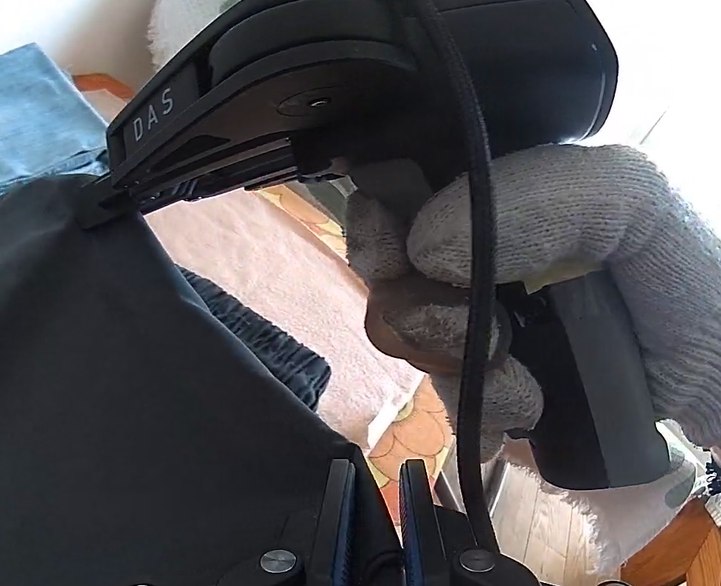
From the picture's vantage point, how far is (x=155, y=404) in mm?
134

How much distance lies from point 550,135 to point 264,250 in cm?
31.6

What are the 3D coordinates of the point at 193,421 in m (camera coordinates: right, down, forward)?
(-0.053, 0.039, 0.132)

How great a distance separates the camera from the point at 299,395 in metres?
0.218

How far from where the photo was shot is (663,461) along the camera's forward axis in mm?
106

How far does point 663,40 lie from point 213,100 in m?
1.545

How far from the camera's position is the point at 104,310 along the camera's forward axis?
0.147 metres

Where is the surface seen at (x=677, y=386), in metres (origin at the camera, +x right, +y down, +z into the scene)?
(0.092, 0.024, 0.106)

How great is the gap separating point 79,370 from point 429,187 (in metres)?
0.131

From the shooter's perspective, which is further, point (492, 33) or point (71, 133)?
point (71, 133)

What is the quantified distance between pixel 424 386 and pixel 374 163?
254mm

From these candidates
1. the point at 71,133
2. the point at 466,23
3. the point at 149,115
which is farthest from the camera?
the point at 71,133

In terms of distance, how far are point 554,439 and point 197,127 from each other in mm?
124

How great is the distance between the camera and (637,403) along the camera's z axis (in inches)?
4.20

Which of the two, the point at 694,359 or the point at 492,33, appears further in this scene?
the point at 694,359

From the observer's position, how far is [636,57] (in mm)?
1074

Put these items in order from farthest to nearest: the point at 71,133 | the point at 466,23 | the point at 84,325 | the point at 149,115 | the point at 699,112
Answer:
the point at 699,112
the point at 71,133
the point at 84,325
the point at 149,115
the point at 466,23

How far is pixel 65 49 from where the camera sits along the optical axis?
1.520 feet

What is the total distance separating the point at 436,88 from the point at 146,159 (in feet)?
0.232

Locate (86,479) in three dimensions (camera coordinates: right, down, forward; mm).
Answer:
(-93, 59, 122)

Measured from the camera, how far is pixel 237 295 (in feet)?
1.064

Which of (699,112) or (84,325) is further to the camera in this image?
(699,112)

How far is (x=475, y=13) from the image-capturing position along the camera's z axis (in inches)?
2.88
